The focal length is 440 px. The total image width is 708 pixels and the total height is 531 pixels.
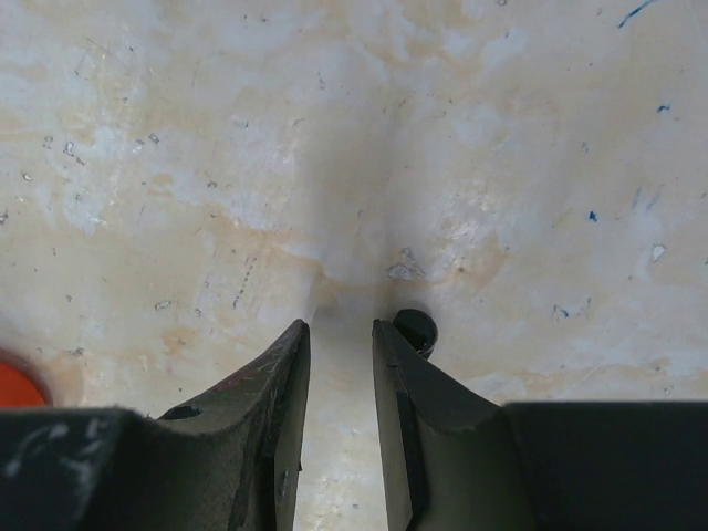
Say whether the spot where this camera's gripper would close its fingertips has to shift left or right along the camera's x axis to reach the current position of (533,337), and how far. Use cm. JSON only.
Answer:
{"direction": "right", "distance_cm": 6.8}

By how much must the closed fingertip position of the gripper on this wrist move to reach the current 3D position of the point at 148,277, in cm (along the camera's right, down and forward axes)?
(-6.9, -1.7, 0.3)

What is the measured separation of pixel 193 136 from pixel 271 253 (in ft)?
0.145

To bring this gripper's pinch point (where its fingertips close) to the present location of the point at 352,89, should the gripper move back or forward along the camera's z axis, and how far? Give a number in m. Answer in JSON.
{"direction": "back", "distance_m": 0.022}

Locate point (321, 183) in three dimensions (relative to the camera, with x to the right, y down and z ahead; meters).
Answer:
(-0.010, -0.027, 0.137)

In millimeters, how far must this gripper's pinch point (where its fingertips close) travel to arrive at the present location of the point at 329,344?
13

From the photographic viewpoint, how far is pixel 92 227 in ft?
0.479

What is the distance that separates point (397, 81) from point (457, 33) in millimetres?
20

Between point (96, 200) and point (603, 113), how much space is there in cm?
16.1

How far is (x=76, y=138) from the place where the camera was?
136 mm

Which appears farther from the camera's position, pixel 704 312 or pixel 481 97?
pixel 704 312

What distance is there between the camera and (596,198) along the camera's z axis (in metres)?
0.135

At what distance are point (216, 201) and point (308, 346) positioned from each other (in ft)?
0.182

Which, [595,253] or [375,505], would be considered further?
[375,505]

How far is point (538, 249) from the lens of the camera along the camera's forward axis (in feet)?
0.465

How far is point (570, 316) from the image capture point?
0.491ft

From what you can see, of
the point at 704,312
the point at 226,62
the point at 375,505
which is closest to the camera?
the point at 226,62

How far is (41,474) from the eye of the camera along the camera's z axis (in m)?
0.030

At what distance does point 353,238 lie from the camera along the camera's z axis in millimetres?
143

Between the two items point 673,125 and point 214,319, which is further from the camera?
point 214,319

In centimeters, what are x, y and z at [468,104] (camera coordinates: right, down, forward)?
(3.4, -4.8, 12.7)

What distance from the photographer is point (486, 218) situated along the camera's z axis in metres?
0.139

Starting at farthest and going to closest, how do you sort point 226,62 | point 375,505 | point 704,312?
1. point 375,505
2. point 704,312
3. point 226,62

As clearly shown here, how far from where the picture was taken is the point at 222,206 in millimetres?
141

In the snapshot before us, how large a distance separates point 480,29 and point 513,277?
0.251 ft

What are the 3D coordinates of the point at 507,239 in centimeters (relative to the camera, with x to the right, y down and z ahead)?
(5.0, -1.0, 14.1)

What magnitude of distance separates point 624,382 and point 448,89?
0.404 feet
